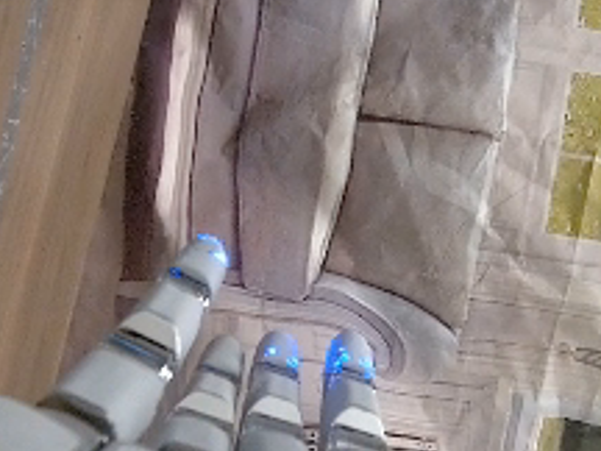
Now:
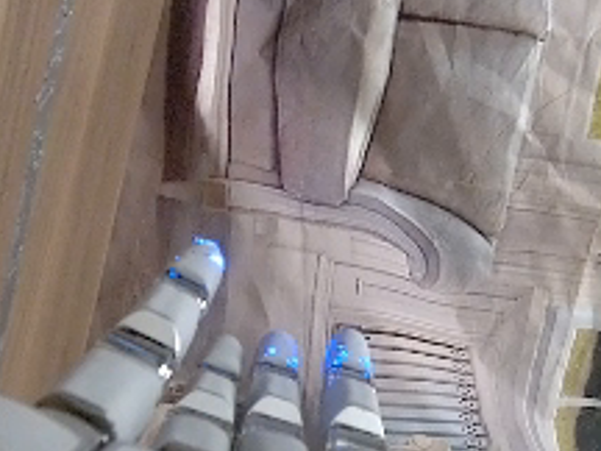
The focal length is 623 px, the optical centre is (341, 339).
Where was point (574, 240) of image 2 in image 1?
[537, 330]
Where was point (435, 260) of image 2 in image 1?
[399, 350]
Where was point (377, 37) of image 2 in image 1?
[337, 136]
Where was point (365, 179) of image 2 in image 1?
[328, 272]
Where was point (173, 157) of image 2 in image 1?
[132, 259]
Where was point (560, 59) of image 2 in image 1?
[516, 158]
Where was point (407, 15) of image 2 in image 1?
[366, 115]
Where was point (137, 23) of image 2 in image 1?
[93, 134]
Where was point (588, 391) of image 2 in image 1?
out of view
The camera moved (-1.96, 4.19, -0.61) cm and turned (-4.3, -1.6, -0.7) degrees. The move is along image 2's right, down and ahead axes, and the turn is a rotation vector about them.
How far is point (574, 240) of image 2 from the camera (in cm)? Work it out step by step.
Match in image 1: (537, 330)
Lens distortion: small, but non-square pixels can throw off triangulation
Depth by eye ≈ 66.3 cm
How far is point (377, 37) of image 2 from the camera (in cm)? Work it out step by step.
Match in image 1: (337, 136)
Lens distortion: small, but non-square pixels can throw off triangulation
Depth by eye ≈ 62.0 cm
